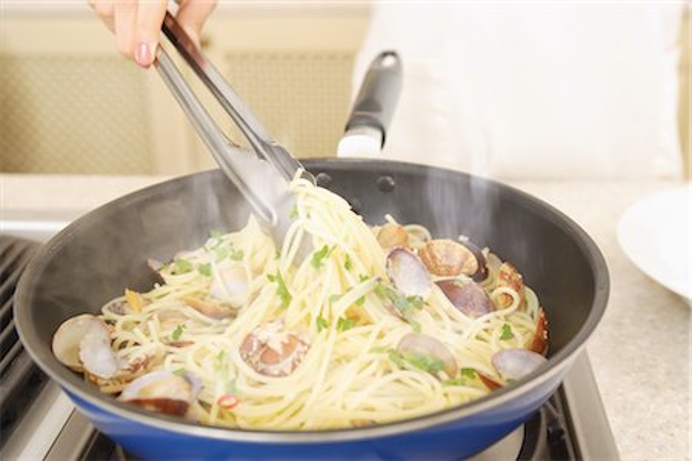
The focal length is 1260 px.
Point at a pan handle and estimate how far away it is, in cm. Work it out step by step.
Location: (374, 103)
Edges: (355, 154), (394, 51)
Size in the image = sqrt((394 - 355)^2 + (154 - 51)^2) = 110 px
Physical size ≈ 6.5 cm
Distance = focal length * physical size / size in the image = 1260 * 6.5 / 110 = 74.5 cm
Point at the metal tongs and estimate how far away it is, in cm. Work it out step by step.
Location: (229, 157)
Edges: (162, 28), (288, 225)
Size in the image = sqrt((288 - 162)^2 + (225 - 28)^2) = 234 px
Physical size ≈ 12.1 cm
Distance = focal length * physical size / size in the image = 1260 * 12.1 / 234 = 65.2 cm
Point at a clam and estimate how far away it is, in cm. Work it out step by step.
Location: (162, 392)
Edges: (122, 392), (197, 392)
Size in the image = 197 - 122 = 75 px
Physical size ≈ 3.3 cm
Distance = focal length * physical size / size in the image = 1260 * 3.3 / 75 = 55.4 cm
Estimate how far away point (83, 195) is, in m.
0.872
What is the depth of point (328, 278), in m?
0.640
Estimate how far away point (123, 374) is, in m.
0.590
